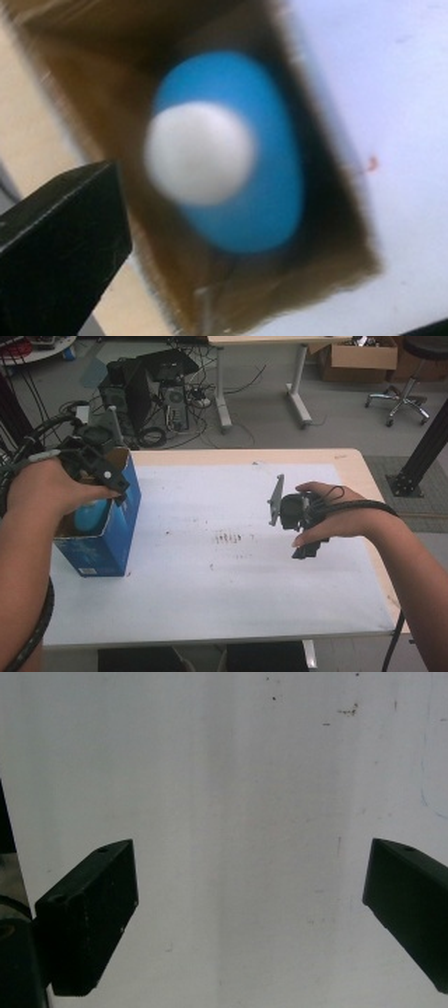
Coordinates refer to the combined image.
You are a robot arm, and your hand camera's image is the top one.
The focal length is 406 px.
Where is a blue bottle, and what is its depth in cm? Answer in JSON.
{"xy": [254, 180], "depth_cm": 13.6}
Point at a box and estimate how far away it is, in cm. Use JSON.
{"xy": [208, 301], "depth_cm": 19.1}
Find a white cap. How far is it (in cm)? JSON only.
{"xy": [198, 153], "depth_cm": 12.2}
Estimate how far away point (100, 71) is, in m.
0.194
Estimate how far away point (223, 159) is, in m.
0.123
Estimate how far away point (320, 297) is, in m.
0.167
